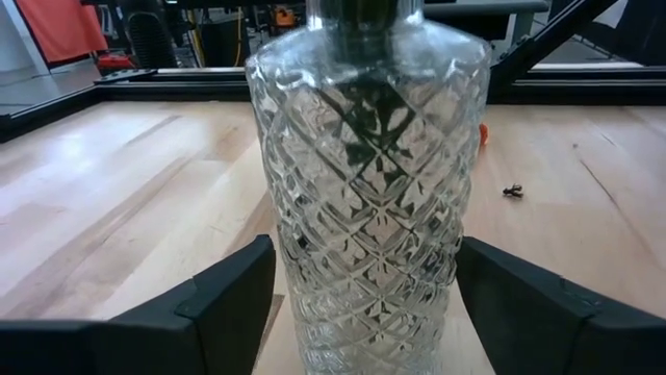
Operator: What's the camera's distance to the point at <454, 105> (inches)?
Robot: 2.8
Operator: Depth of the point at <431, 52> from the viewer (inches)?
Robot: 2.7
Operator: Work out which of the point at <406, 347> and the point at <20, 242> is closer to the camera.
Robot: point at <406, 347>
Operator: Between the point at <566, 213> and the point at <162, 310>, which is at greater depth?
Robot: point at <566, 213>
